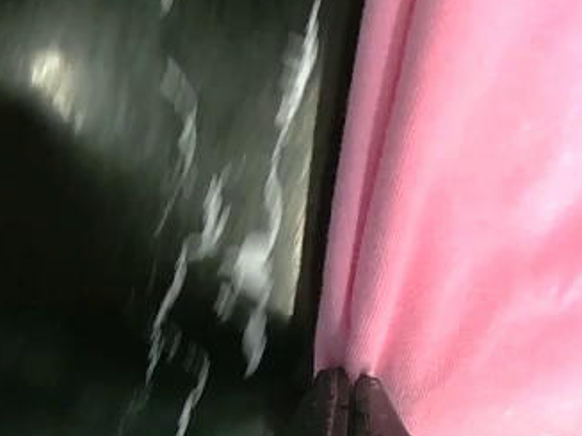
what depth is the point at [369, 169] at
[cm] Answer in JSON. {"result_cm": 13.8}
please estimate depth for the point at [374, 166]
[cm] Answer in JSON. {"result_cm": 13.9}
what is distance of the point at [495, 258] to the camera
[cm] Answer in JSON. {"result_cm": 15.8}
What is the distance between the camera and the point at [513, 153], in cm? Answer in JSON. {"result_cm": 15.4}
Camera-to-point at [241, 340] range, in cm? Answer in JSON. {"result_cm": 13.8}
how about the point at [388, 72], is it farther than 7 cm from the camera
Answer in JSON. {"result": true}
